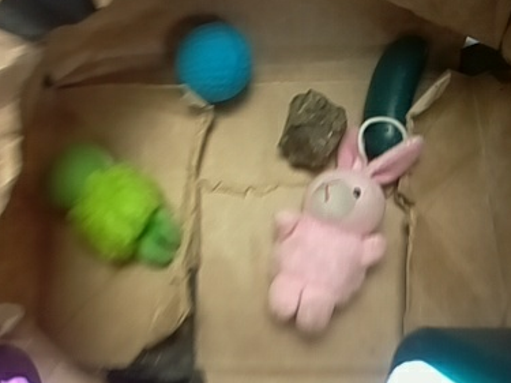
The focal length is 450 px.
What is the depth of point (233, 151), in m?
0.247
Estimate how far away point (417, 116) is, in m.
0.226
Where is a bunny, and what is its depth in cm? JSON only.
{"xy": [326, 243], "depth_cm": 20.4}
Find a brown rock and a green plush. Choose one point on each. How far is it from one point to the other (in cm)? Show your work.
Brown rock: at (312, 131), depth ≈ 22.4 cm
Green plush: at (115, 210), depth ≈ 21.5 cm
Offset in the image plane ≈ 10.4 cm
Depth offset = 22.4 − 21.5 = 0.9 cm
Distance = √(offset in the image plane² + depth offset²) = √(10.4² + 0.9²) = 10.4 cm
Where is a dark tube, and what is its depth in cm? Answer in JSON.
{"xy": [391, 82], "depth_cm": 22.9}
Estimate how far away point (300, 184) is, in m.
0.240
